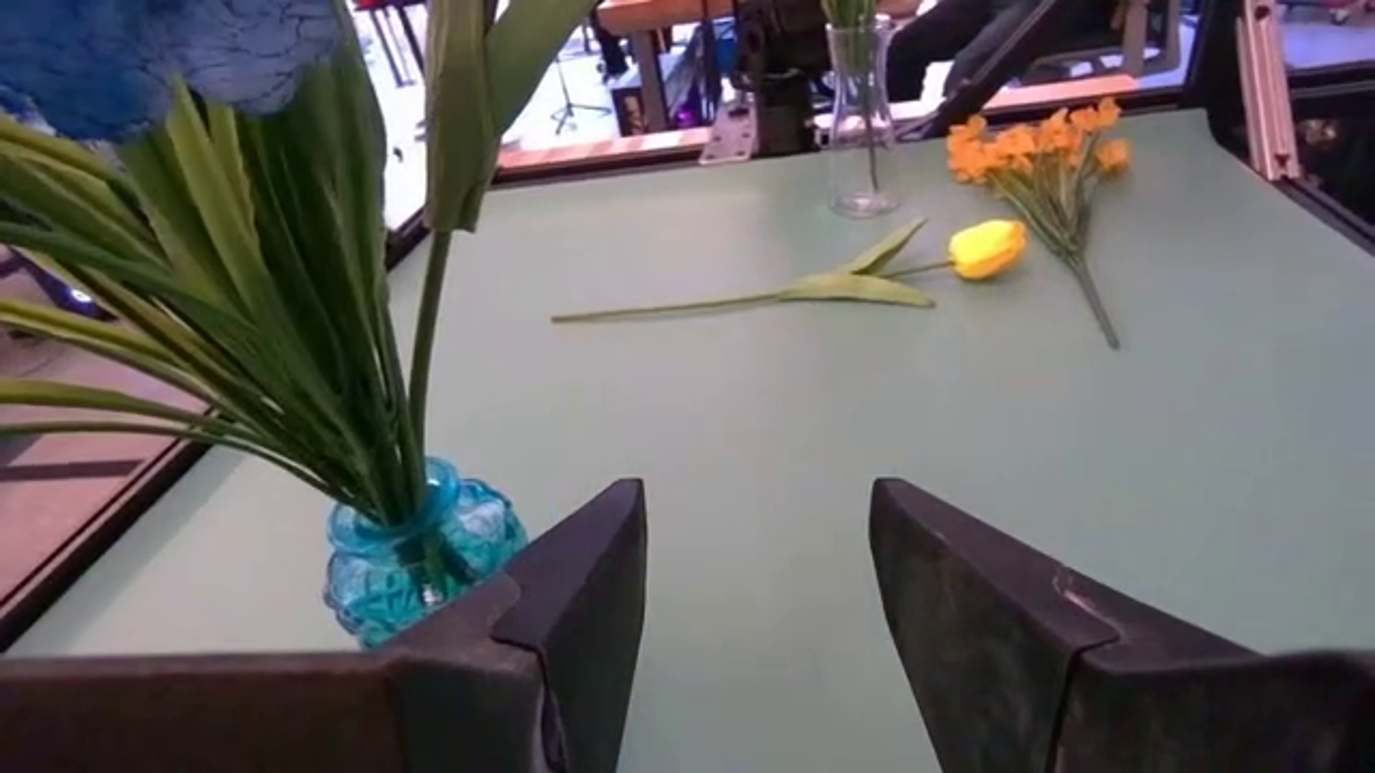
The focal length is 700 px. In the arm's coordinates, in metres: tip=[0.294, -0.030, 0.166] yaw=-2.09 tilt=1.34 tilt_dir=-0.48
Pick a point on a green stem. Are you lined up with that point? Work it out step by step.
Green stem: at (765, 297)
Spot straight below the gripper: below the picture
Error right in the picture ≈ 0.017 m
Error up in the picture ≈ 0.362 m
Picture right, in the arm's axes = (cos(yaw), sin(yaw)) = (cos(-2.09), sin(-2.09)) = (-0.496, -0.868)
Picture up, in the arm's axes = (-sin(yaw), cos(yaw)) = (0.868, -0.496)
Move = error right * picture right + error up * picture up = 0.017 * (-0.496, -0.868) + 0.362 * (0.868, -0.496) = (0.306, -0.194) m
New position = tip + move = (0.294, -0.030) + (0.306, -0.194) = (0.600, -0.224) m
Length of the move = sqrt(0.306^2 + (-0.194)^2) = 0.362 m
Lined up (within 0.02 m)? 0.362 >= 0.02, so no
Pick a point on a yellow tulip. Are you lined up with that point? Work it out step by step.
Yellow tulip: at (991, 243)
Spot straight below the gripper: below the picture
Error right in the picture ≈ 0.164 m
Error up in the picture ≈ 0.346 m
Picture right, in the arm's axes = (cos(yaw), sin(yaw)) = (cos(-2.09), sin(-2.09)) = (-0.496, -0.868)
Picture up, in the arm's axes = (-sin(yaw), cos(yaw)) = (0.868, -0.496)
Move = error right * picture right + error up * picture up = 0.164 * (-0.496, -0.868) + 0.346 * (0.868, -0.496) = (0.219, -0.314) m
New position = tip + move = (0.294, -0.030) + (0.219, -0.314) = (0.513, -0.344) m
Length of the move = sqrt(0.219^2 + (-0.314)^2) = 0.383 m
Lined up (within 0.02 m)? 0.383 >= 0.02, so no
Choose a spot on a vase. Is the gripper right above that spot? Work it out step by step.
Vase: at (402, 567)
Spot straight below the gripper: below the picture
Error right in the picture ≈ -0.098 m
Error up in the picture ≈ 0.048 m
Picture right, in the arm's axes = (cos(yaw), sin(yaw)) = (cos(-2.09), sin(-2.09)) = (-0.496, -0.868)
Picture up, in the arm's axes = (-sin(yaw), cos(yaw)) = (0.868, -0.496)
Move = error right * picture right + error up * picture up = -0.098 * (-0.496, -0.868) + 0.048 * (0.868, -0.496) = (0.090, 0.061) m
New position = tip + move = (0.294, -0.030) + (0.090, 0.061) = (0.384, 0.031) m
Length of the move = sqrt(0.090^2 + 0.061^2) = 0.109 m
Lined up (within 0.02 m)? 0.109 >= 0.02, so no
